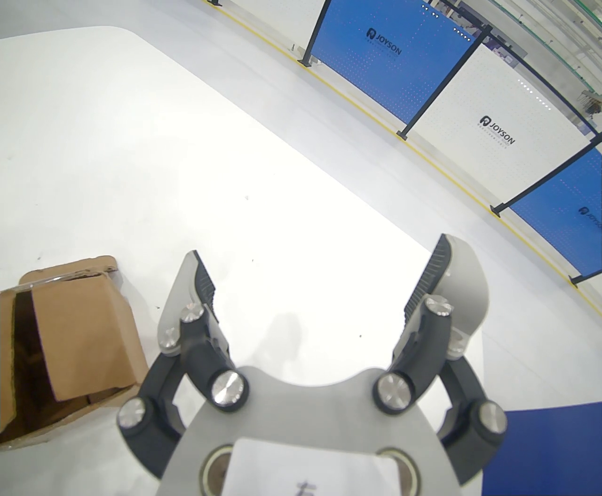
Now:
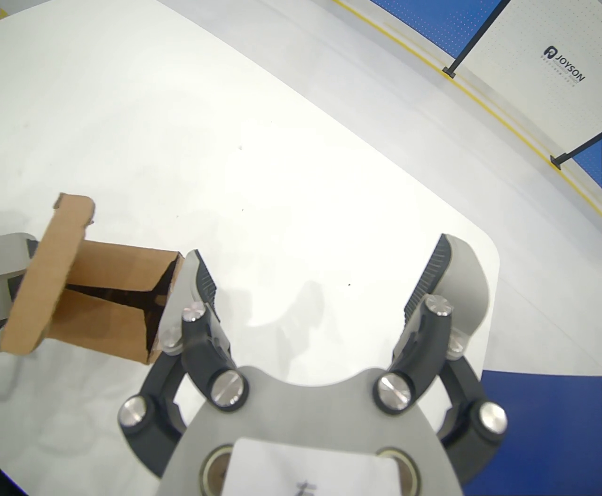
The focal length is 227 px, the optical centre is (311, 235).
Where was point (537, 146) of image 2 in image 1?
[478, 197]
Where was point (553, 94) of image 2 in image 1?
[489, 155]
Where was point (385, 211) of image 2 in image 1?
[382, 259]
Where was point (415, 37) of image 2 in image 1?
[373, 105]
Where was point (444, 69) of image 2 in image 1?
[397, 133]
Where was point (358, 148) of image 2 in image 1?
[351, 201]
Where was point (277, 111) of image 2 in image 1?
[280, 164]
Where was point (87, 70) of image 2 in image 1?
[90, 107]
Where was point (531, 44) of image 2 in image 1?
[469, 114]
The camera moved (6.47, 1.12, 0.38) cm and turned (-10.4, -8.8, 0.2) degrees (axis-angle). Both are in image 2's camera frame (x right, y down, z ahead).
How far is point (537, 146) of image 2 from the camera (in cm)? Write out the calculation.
Same point in image 1: (478, 197)
Lens distortion: too large to triangulate
Depth ≈ 233.6 cm
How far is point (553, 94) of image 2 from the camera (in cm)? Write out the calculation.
Same point in image 1: (489, 155)
Lens distortion: too large to triangulate
Depth ≈ 194.1 cm
